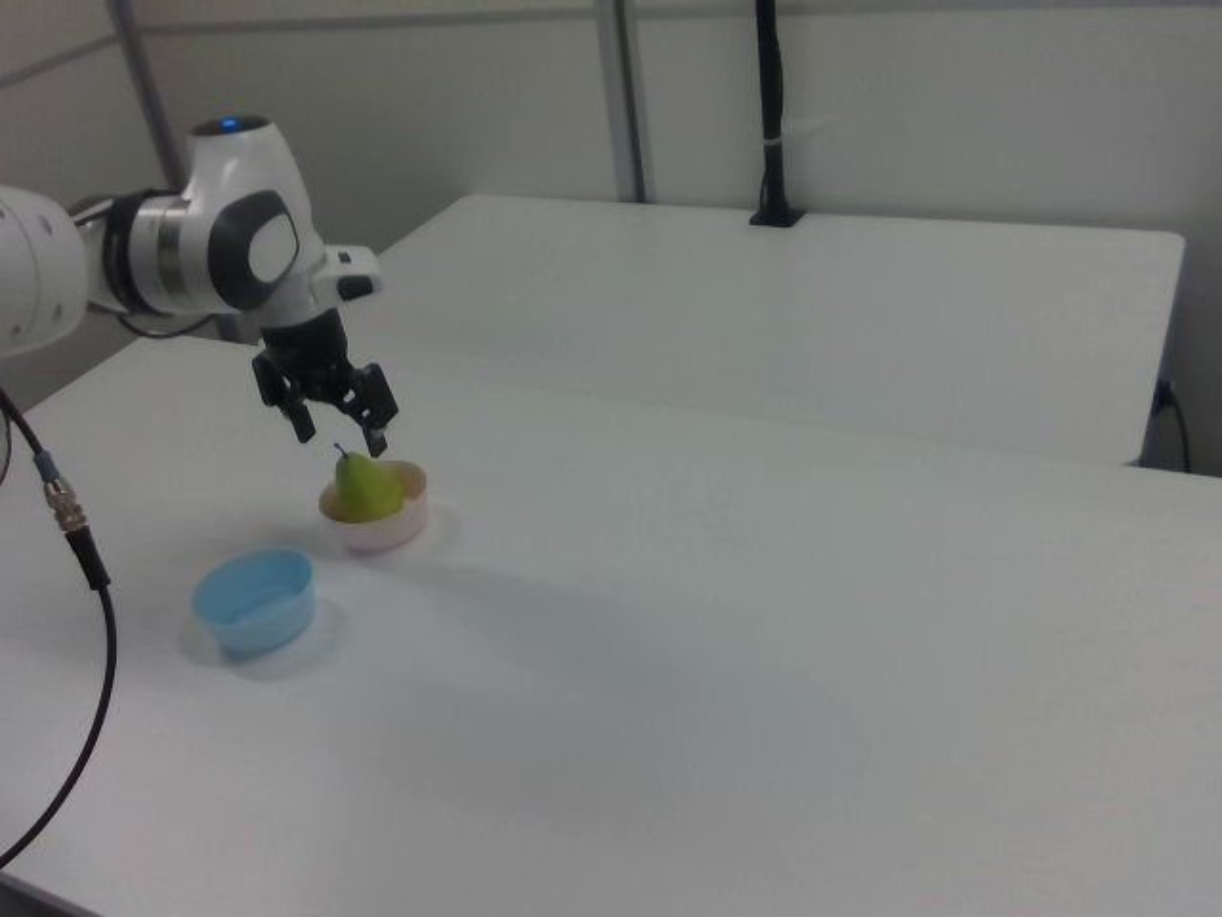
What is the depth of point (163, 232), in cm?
93.6
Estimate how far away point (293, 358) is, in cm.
109.9
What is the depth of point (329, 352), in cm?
110.9
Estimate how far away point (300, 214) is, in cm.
103.1
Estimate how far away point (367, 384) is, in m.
1.117
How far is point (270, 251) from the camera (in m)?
0.968
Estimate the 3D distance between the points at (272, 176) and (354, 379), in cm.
21.0
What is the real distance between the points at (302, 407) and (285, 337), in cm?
13.8
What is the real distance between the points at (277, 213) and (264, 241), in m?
0.032
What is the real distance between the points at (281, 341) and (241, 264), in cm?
15.6
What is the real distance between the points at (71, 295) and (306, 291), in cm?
32.2
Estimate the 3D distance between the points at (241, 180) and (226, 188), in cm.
1.7
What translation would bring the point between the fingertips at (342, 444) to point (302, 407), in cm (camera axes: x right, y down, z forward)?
-4.2, -3.8, 0.0
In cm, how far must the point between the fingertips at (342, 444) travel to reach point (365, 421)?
7.3
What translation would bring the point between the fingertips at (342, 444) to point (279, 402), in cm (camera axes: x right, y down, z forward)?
-6.3, -4.3, -0.8
